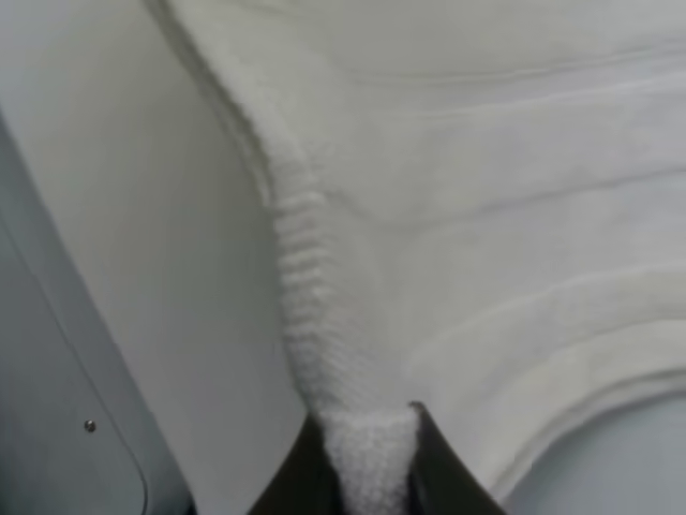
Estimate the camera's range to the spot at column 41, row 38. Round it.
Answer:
Roughly 22 centimeters from the viewpoint.
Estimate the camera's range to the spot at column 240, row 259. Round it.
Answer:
Roughly 23 centimeters from the viewpoint.
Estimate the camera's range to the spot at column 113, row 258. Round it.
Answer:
Roughly 23 centimeters from the viewpoint.
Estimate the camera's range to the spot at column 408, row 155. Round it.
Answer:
Roughly 22 centimeters from the viewpoint.
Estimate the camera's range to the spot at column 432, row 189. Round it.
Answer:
Roughly 22 centimeters from the viewpoint.
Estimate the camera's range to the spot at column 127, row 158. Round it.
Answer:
Roughly 22 centimeters from the viewpoint.
